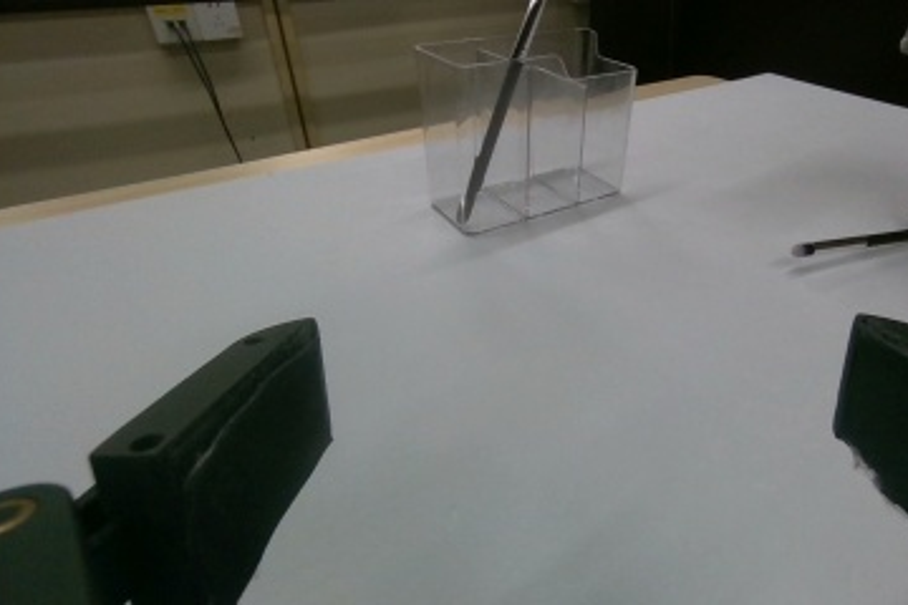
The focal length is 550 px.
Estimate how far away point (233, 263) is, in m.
0.312
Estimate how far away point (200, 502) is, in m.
0.061
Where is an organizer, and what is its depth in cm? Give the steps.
Location: (558, 160)
Edges: (427, 140), (628, 121)
Span in pixels = sqrt((628 - 427)**2 + (140 - 121)**2) = 202 px
Real span ~ 13.0 cm
Depth = focal length * real span / span in pixels = 550 * 13.0 / 202 = 35.4 cm
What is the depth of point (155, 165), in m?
1.247
